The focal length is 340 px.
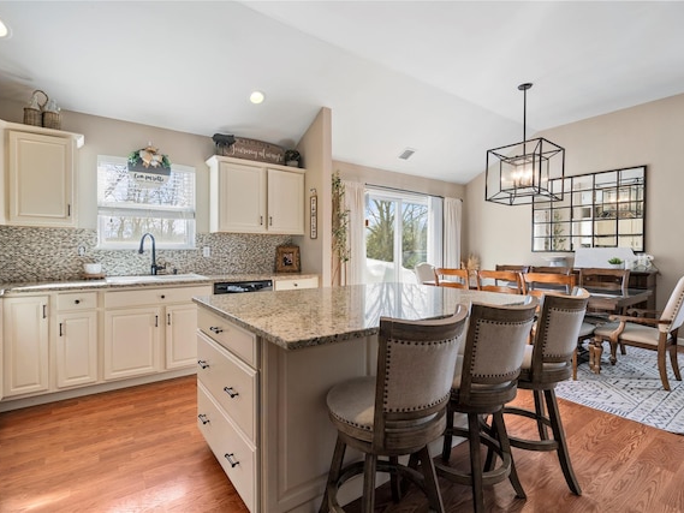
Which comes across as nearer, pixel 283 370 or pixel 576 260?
pixel 283 370

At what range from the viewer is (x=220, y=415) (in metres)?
1.72

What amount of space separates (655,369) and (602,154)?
3.08 meters

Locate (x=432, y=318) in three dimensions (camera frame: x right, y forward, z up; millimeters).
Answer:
(395, 1536, -277)

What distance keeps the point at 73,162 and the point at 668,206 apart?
6692 millimetres

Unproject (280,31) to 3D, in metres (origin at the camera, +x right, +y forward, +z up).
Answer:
(-0.53, 2.91, 1.92)

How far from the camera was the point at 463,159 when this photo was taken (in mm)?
5877

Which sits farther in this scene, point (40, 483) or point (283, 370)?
point (40, 483)

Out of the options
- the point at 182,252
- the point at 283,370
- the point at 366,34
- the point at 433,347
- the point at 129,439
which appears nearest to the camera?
the point at 433,347

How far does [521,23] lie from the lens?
3057 millimetres

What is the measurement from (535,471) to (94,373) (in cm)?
322

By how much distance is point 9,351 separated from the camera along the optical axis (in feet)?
7.88

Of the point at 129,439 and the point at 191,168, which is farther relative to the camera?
the point at 191,168

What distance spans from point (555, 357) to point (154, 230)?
12.0 ft

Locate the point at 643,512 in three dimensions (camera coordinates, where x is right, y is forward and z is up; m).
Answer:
(1.38, 1.63, -1.18)

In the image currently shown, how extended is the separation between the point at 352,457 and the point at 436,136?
452 cm

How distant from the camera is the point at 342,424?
1.25m

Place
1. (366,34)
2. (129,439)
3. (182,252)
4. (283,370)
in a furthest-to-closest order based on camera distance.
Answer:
(182,252) → (366,34) → (129,439) → (283,370)

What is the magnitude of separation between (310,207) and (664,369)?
11.9 ft

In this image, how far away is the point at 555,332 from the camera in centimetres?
165

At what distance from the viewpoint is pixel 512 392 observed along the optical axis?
1530 millimetres

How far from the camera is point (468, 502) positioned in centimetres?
167

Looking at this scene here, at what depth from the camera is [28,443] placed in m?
2.05
